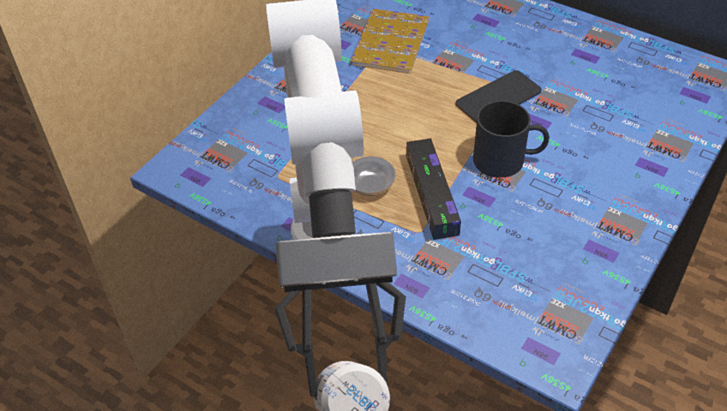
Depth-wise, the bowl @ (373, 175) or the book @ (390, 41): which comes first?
bowl

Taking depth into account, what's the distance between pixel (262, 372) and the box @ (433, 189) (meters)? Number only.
0.99

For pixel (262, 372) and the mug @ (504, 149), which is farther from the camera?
pixel (262, 372)

